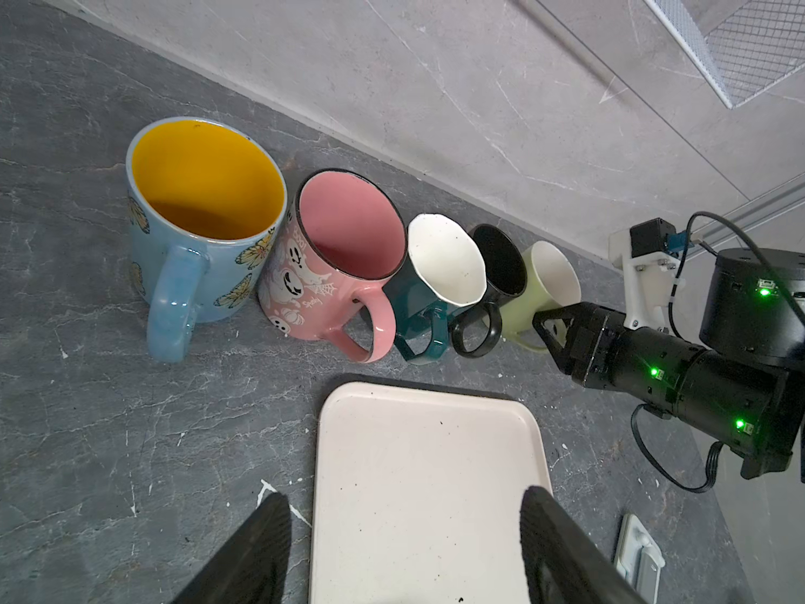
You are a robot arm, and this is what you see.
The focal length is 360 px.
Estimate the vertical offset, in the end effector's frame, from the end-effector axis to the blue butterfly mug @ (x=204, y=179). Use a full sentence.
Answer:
The up/down offset of the blue butterfly mug @ (x=204, y=179) from the tool axis, in the tool frame, is 0.049 m up.
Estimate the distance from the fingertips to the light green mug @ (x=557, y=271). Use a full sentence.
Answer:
Measured from the fingertips, the light green mug @ (x=557, y=271) is 0.404 m away.
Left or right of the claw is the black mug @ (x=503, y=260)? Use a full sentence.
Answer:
To reach the black mug @ (x=503, y=260), the hand has to go right.
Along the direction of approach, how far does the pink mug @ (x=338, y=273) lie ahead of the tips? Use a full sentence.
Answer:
Counting only the direction the gripper points, the pink mug @ (x=338, y=273) is ahead of the jaw tips by 0.158 m.
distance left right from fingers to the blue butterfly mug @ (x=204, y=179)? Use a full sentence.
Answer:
Compared with the fingertips, the blue butterfly mug @ (x=204, y=179) sits off to the side by 0.138 m left.
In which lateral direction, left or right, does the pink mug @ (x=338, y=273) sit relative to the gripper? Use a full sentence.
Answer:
Measured against the claw, the pink mug @ (x=338, y=273) lies left.
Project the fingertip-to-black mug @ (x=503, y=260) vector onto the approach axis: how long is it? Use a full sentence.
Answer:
The along-axis distance from the fingertips to the black mug @ (x=503, y=260) works out to 0.325 m.
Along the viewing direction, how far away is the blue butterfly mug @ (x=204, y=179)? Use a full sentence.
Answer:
Looking through the camera, the blue butterfly mug @ (x=204, y=179) is about 0.252 m away.
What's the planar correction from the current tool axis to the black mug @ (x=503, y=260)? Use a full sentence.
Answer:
To center the black mug @ (x=503, y=260) on the tool axis, the gripper moves 0.112 m right and 0.051 m down.
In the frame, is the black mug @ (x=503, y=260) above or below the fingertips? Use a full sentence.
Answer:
In the frame, the black mug @ (x=503, y=260) is above the fingertips.
